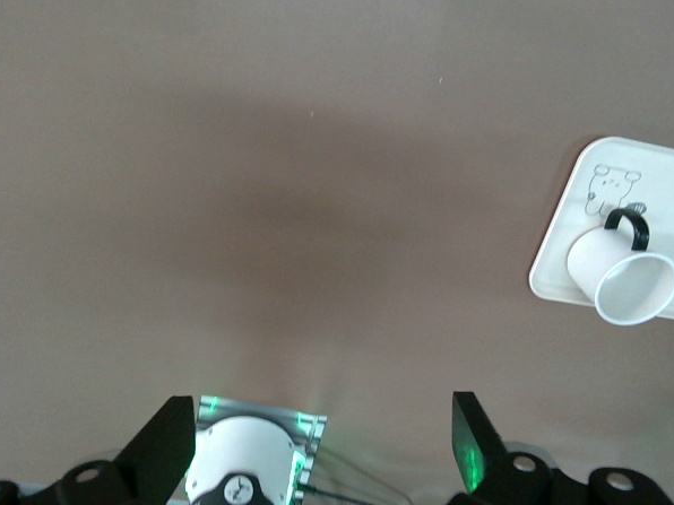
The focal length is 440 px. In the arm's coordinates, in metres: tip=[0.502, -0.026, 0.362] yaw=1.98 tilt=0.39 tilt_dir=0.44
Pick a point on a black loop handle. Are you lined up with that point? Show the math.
Black loop handle: pixel (640, 240)
Where the gripper would land: (339, 144)
Error right in the picture ≈ 0.324 m
Error up in the picture ≈ -0.092 m
Picture right, in the arm's axes = (cos(yaw), sin(yaw)) = (cos(1.98), sin(1.98)) = (-0.398, 0.917)
Picture up, in the arm's axes = (-sin(yaw), cos(yaw)) = (-0.917, -0.398)
Move = error right · picture right + error up · picture up = 0.324 · (-0.398, 0.917) + (-0.092) · (-0.917, -0.398) = (-0.045, 0.334) m
Target = tip + move = (0.502, -0.026) + (-0.045, 0.334) = (0.457, 0.308) m
Length of the move = √((-0.045)² + 0.334²) = 0.337 m
Lined up (within 0.02 m)? 0.337 ≥ 0.02, so no
